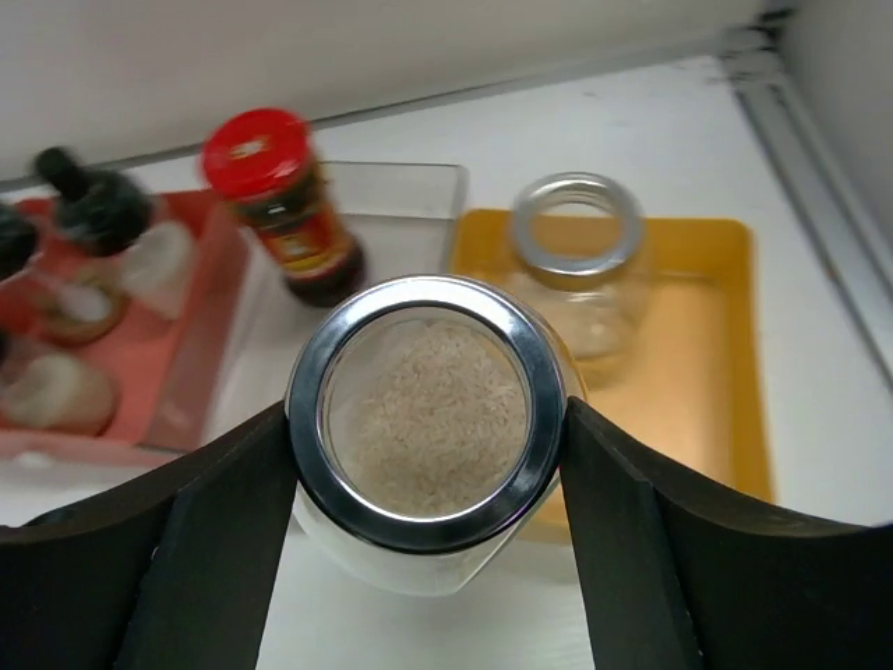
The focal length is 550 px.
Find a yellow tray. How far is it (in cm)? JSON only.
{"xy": [687, 390], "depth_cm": 34.4}
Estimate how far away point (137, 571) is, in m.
0.071
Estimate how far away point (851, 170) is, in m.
0.416
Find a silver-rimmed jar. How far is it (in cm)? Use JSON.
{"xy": [410, 503], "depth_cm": 13.3}
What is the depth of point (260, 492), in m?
0.114
